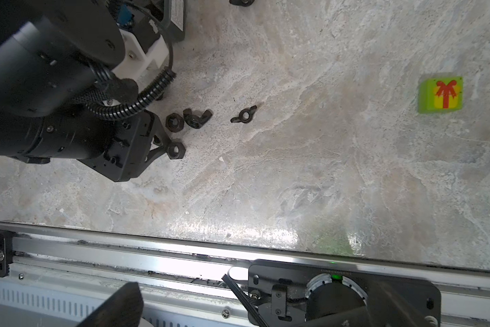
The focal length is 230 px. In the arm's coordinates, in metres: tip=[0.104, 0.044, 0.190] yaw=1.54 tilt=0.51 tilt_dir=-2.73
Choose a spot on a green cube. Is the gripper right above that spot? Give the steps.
Green cube: at (441, 97)
Going straight down, the gripper lands at: (293, 201)
Gap right in the image ≈ 0.141 m
Gap up in the image ≈ 0.103 m
Image right, in the arm's axes = (cos(yaw), sin(yaw)) = (cos(1.54), sin(1.54)) = (0.031, 1.000)
Image up, in the arm's axes = (-sin(yaw), cos(yaw)) = (-1.000, 0.031)
Move = gap right · image right + gap up · image up = 0.141 · (0.031, 1.000) + 0.103 · (-1.000, 0.031) = (-0.099, 0.144) m
Goal = tip + move = (0.104, 0.044) + (-0.099, 0.144) = (0.005, 0.188) m
Length of the move = √((-0.099)² + 0.144²) = 0.175 m
Lined up (within 0.02 m)? 0.175 ≥ 0.02, so no
